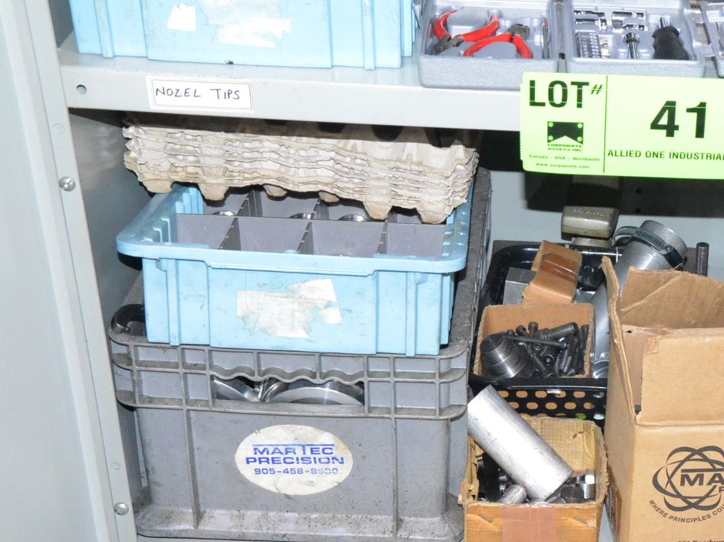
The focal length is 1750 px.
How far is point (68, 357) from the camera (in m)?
1.46
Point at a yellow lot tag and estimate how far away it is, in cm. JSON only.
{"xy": [640, 126], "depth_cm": 140.6}
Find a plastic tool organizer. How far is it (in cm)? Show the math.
Pixel: (294, 274)
Edge pixels: (120, 252), (453, 284)
Span in the image = √((453 - 120)² + (284 - 252)²) = 335 px
Physical span ≈ 28.8 cm
Distance from the camera = focal length × physical span / span in the image = 1750 × 28.8 / 335 = 150.4 cm
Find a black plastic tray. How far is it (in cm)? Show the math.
Pixel: (536, 390)
Edge pixels: (492, 254), (566, 418)
Span in the image = √((566 - 492)² + (418 - 254)²) = 180 px
Physical span ≈ 17.4 cm
Distance from the camera = focal length × physical span / span in the image = 1750 × 17.4 / 180 = 169.2 cm
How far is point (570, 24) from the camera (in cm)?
146.5
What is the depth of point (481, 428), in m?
1.60
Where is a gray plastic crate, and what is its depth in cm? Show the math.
Pixel: (304, 442)
Edge pixels: (140, 454), (464, 417)
Span in the image = √((464 - 140)² + (454 - 417)²) = 326 px
Physical span ≈ 29.4 cm
Distance from the camera = focal length × physical span / span in the image = 1750 × 29.4 / 326 = 157.8 cm
